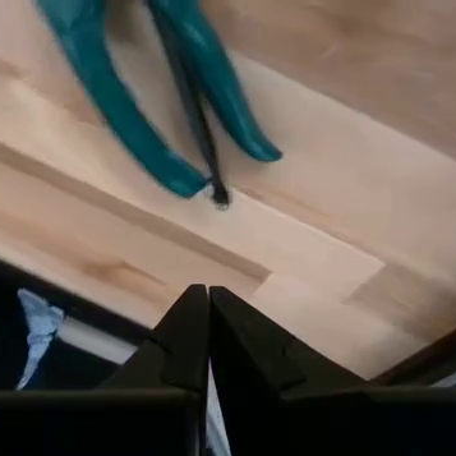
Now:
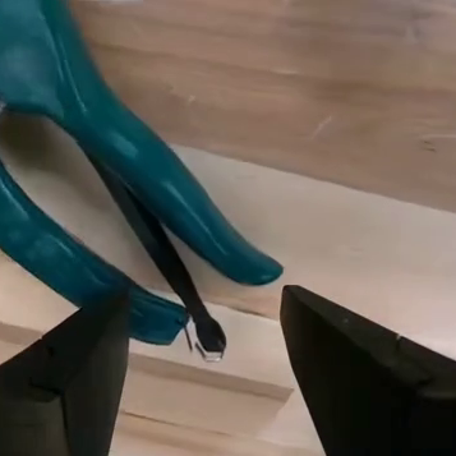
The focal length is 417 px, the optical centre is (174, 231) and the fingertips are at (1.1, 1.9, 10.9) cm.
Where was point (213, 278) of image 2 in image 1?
[232, 156]
